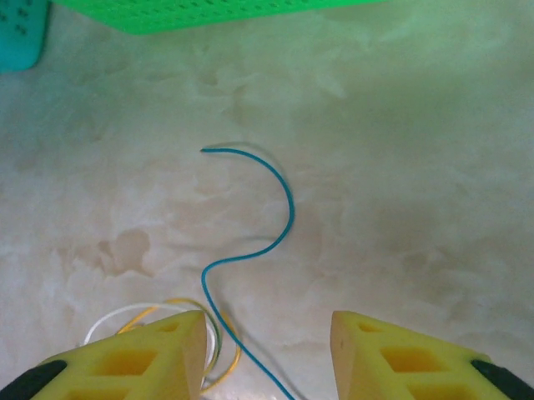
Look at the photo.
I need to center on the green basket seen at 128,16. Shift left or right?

Left.

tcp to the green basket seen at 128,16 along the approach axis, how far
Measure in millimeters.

Approximately 119 millimetres.

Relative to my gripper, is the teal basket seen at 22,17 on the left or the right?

Left.

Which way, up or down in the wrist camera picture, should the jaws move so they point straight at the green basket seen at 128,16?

Up.

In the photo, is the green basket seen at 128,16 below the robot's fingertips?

No.

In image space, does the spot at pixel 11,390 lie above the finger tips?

No.

